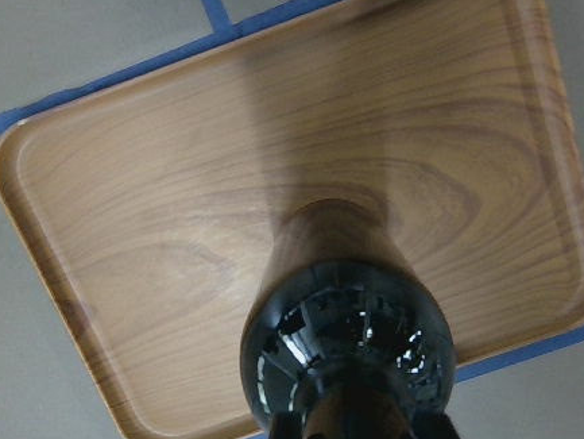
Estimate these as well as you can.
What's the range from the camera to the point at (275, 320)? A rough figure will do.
20 cm from the camera.
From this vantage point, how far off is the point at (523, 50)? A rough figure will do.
34 cm, roughly.
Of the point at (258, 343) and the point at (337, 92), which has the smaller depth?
Going with the point at (258, 343).
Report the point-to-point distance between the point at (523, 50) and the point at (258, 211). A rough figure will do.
Estimated: 17 cm.
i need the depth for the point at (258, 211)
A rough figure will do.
Close to 36 cm.
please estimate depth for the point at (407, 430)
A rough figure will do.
Somewhere near 15 cm.
